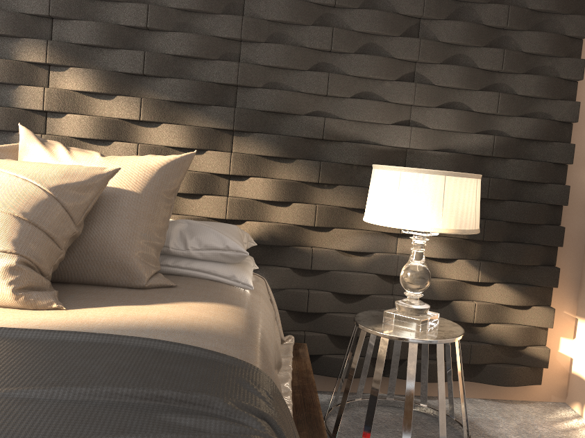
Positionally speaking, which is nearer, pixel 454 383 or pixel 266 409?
pixel 266 409

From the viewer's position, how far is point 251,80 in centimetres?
270

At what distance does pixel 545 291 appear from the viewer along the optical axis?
9.51 feet

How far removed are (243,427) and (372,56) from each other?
1986 mm

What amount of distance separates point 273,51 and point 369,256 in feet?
3.35

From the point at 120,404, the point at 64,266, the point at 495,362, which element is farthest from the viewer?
the point at 495,362

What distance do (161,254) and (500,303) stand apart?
1599 millimetres

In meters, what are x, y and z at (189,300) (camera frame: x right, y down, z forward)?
(-0.33, 0.26, 1.97)

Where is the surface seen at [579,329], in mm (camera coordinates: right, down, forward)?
(1417, 548, 2935)

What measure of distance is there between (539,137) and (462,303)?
0.86 meters

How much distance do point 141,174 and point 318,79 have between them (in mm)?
978

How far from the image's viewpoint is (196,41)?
2667mm

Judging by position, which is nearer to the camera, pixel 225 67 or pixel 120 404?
pixel 120 404

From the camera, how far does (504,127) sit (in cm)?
280

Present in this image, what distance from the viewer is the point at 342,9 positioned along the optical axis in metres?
2.72

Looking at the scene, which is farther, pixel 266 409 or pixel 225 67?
pixel 225 67

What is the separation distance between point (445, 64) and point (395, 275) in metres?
1.00

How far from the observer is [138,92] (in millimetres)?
2721

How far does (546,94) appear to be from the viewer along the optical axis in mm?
2761

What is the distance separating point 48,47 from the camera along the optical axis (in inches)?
104

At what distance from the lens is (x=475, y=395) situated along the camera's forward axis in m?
2.99

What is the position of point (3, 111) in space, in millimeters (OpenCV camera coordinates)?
(-1212, -453, 2665)

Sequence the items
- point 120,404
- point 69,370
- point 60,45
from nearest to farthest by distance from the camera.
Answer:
point 120,404 → point 69,370 → point 60,45
